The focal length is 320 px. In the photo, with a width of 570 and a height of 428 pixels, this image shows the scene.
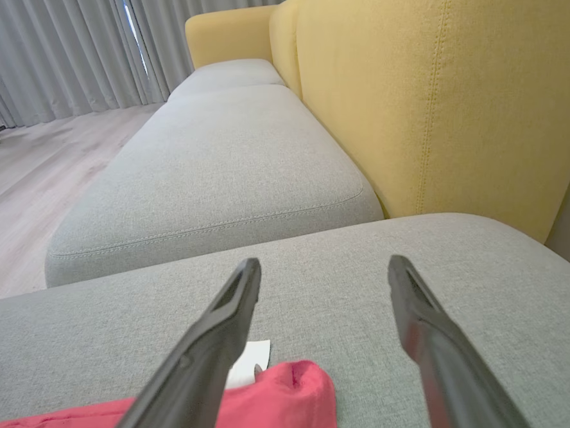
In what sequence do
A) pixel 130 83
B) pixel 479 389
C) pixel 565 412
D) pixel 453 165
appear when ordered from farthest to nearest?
1. pixel 130 83
2. pixel 453 165
3. pixel 565 412
4. pixel 479 389

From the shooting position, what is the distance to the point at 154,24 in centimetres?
309.8

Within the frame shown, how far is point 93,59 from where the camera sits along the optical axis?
3183mm

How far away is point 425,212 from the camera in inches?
19.42

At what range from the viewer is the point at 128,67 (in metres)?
3.245

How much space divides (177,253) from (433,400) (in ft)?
1.552

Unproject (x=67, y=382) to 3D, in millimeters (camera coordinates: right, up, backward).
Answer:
(-157, -122, -232)

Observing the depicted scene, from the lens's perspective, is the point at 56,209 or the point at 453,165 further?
the point at 56,209

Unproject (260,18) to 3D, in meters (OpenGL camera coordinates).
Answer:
(-0.162, 1.372, -2.365)

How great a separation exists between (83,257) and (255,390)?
422 mm

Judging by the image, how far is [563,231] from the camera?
51.5cm

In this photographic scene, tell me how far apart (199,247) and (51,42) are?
3596 mm

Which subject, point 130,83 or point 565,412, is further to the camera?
point 130,83

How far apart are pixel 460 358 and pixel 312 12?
1141mm

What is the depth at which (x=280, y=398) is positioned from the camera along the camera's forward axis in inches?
6.86

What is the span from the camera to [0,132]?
10.715ft

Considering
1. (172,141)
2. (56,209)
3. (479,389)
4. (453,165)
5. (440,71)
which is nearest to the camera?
(479,389)

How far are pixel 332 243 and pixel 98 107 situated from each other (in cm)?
370.8

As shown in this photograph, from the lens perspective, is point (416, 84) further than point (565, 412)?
Yes

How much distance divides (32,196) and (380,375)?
1.983 metres

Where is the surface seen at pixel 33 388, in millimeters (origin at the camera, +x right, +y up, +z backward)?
(-183, -126, -232)

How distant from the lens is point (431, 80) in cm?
40.7

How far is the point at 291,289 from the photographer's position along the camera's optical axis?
0.948 ft
